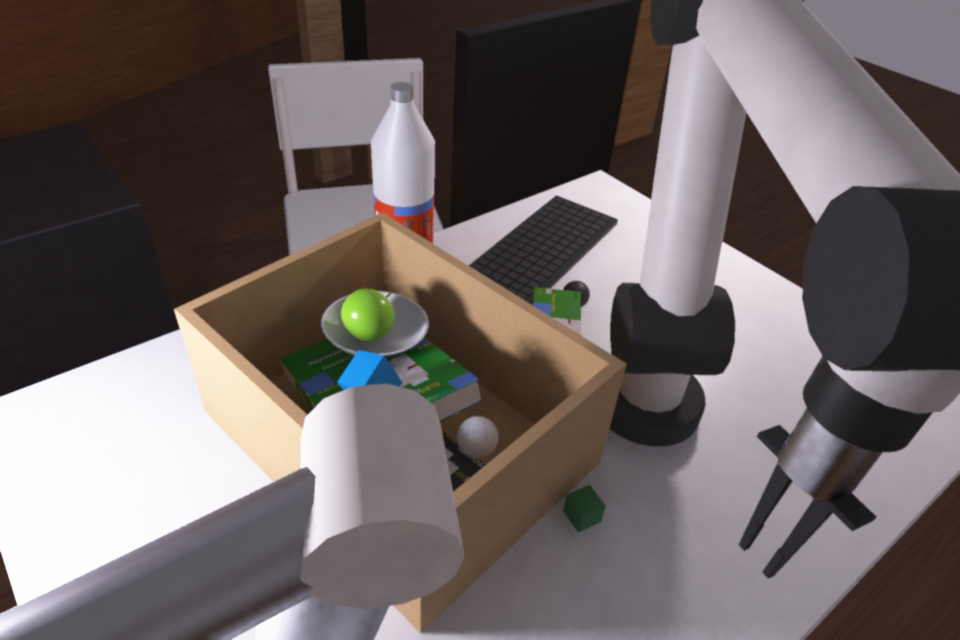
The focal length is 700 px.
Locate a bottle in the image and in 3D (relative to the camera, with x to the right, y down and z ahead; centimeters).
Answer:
[404, 164], at (-10.2, -21.0, 95.0)

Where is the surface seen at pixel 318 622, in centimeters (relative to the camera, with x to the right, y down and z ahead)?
(-10.2, 19.1, 44.5)

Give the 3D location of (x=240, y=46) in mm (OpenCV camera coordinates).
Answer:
(-1396, -1594, 4102)

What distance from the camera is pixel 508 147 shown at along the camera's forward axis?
2573 millimetres

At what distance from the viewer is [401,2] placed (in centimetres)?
501.6

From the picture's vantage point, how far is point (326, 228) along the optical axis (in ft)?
6.598

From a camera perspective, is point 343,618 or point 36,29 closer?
point 343,618

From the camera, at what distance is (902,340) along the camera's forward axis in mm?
377

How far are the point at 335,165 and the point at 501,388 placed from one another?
2.370 metres

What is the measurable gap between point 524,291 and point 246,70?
3468mm

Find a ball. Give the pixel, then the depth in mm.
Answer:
[477, 437], 736 mm

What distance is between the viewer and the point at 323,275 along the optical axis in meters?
0.909

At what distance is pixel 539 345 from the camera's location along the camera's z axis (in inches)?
32.38

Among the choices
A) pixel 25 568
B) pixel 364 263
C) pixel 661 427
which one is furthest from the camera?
pixel 364 263

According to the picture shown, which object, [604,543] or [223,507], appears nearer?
[223,507]

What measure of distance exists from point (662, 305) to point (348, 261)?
407 mm

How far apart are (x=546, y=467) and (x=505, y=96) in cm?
193.1

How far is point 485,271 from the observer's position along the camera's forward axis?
44.04 inches

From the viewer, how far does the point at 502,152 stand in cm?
256.8
